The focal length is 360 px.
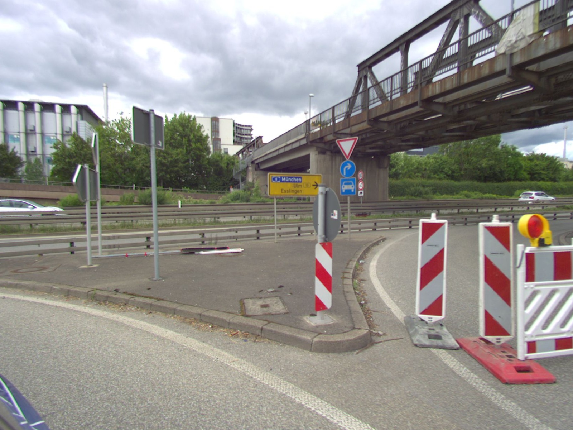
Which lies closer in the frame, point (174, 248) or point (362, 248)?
point (362, 248)

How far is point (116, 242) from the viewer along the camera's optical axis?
1337cm

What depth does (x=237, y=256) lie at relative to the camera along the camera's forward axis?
919 cm

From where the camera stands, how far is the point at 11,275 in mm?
7343

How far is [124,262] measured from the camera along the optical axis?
8561mm

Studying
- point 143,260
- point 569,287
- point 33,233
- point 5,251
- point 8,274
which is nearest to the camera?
point 569,287

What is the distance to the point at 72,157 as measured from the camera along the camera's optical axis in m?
44.4

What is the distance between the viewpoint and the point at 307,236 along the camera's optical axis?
14.7 meters

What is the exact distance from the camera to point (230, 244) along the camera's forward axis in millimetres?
11779

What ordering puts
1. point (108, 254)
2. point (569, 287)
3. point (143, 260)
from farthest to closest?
point (108, 254) → point (143, 260) → point (569, 287)

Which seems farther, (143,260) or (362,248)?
(362,248)

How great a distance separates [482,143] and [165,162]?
62.2 meters

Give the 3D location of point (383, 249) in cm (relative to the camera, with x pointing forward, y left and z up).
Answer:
(1126, -306, -106)

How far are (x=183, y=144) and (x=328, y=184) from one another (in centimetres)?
5251

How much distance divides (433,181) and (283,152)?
4093cm

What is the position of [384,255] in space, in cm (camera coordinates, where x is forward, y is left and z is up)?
(991, -272, -110)

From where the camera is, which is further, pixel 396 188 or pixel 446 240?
pixel 396 188

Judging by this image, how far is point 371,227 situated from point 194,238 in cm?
964

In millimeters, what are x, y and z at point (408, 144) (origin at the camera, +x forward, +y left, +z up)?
(28747, -9857, 5520)

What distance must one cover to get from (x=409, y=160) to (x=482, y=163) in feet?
47.9

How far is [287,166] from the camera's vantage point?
49610 mm

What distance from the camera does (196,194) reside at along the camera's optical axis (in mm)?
48678

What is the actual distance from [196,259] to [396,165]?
67.9m
